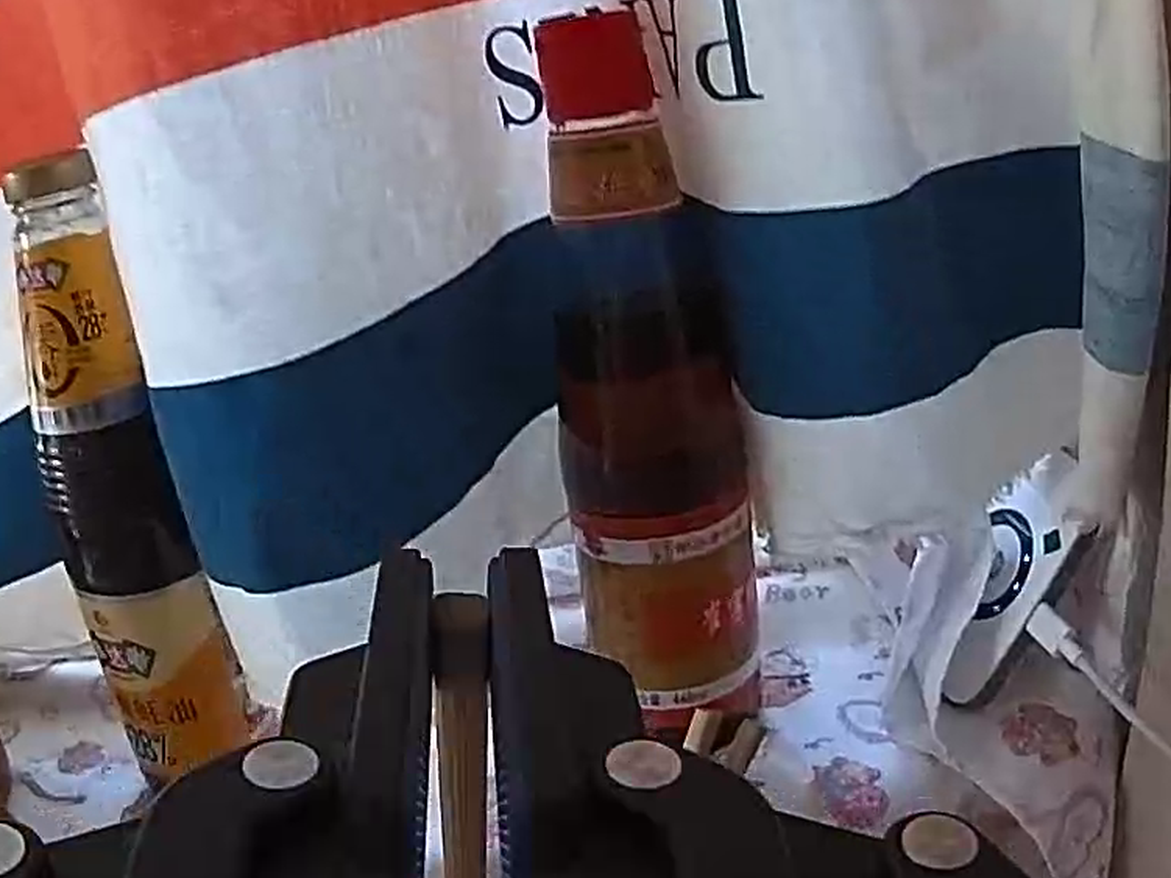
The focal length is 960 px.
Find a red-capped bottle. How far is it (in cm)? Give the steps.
Pixel: (638, 401)
Edges: (557, 379), (727, 361)
Apparent span = √((727 − 557)² + (379 − 361)²) = 171 px
Physical span ≈ 5.5 cm
Depth = focal length × physical span ÷ apparent span = 960 × 5.5 ÷ 171 = 30.9 cm
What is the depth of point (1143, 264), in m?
0.219
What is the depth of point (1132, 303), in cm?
22.5
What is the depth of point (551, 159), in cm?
29.4
